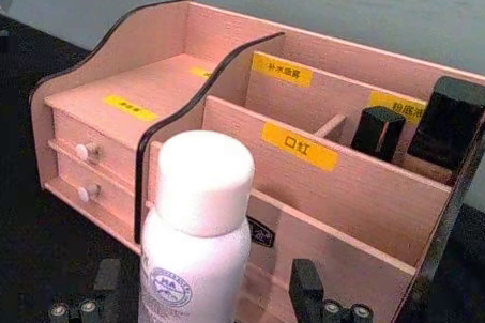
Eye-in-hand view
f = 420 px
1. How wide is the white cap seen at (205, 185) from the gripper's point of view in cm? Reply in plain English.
Something like 3.2 cm.
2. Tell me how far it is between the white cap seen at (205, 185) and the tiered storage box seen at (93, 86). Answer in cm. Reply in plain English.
approx 23.1 cm
